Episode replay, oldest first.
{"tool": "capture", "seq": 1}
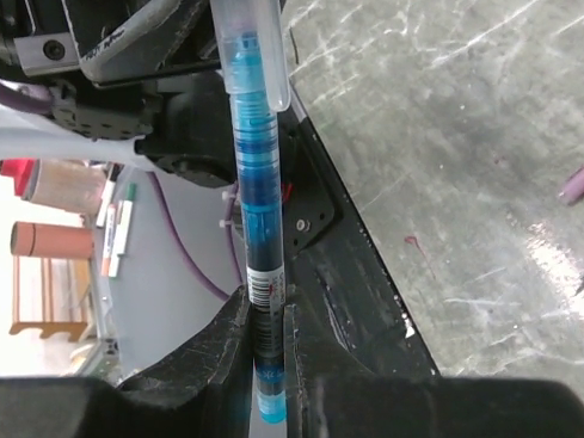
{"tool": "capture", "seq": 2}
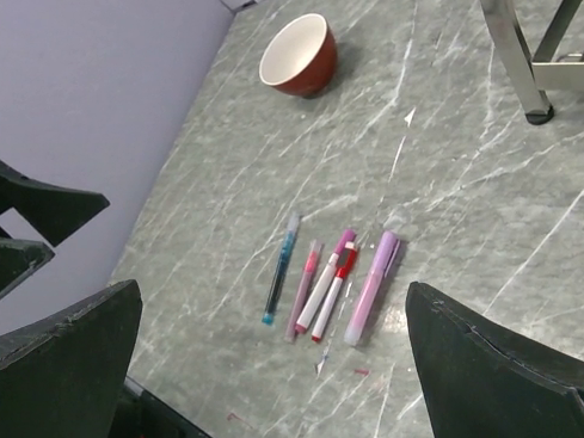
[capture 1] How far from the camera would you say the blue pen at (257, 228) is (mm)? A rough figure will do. Somewhere near 111 mm.
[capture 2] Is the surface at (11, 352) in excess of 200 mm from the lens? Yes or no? No.
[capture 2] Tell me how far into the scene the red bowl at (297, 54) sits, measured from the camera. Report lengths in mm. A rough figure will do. Depth: 687 mm.
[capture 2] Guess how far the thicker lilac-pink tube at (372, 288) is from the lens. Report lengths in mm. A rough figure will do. Somewhere near 452 mm.
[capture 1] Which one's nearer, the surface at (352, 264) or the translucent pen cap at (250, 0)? The closer one is the translucent pen cap at (250, 0).
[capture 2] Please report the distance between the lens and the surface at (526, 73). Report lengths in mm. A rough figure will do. The camera is 393 mm from the surface at (526, 73).
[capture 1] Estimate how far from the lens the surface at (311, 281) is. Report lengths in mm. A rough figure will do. The depth is 428 mm.
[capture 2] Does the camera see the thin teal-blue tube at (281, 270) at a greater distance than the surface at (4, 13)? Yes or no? No.
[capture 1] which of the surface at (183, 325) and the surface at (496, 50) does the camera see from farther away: The surface at (183, 325) sits farther back.
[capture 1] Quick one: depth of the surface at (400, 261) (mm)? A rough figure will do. About 363 mm.
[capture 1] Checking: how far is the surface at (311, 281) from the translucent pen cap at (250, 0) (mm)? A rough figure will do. roughly 356 mm
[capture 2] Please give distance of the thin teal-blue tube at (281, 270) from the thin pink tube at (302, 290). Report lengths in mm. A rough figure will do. Approximately 49 mm.
